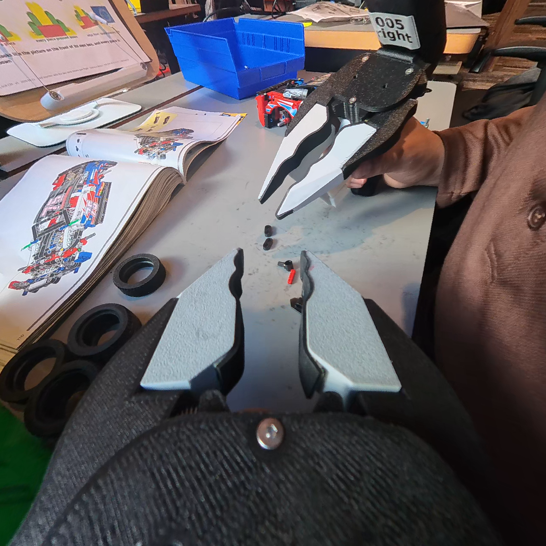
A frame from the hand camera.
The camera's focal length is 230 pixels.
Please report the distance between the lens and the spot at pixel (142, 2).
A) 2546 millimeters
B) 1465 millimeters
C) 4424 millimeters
B
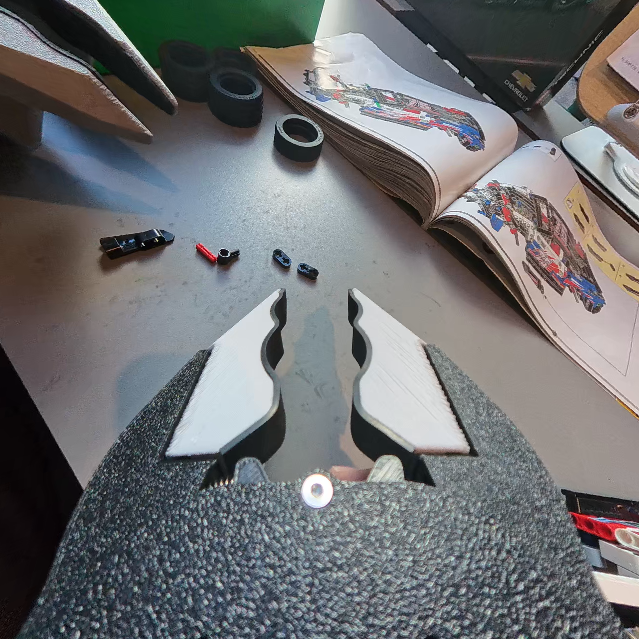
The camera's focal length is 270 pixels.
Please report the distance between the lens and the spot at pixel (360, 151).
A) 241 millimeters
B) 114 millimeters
A
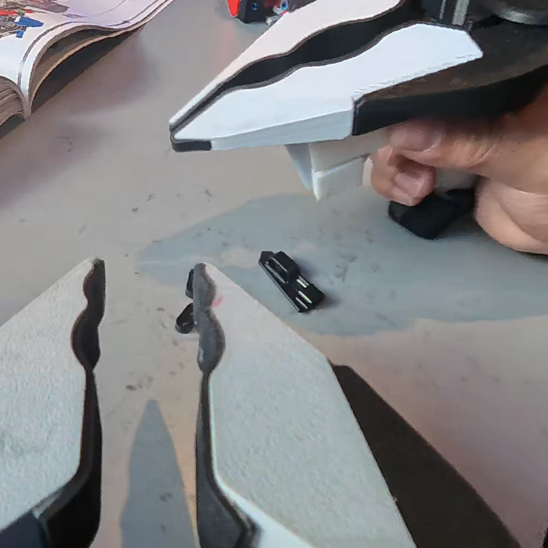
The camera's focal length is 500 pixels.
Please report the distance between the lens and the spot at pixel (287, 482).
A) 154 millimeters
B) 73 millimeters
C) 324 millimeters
B
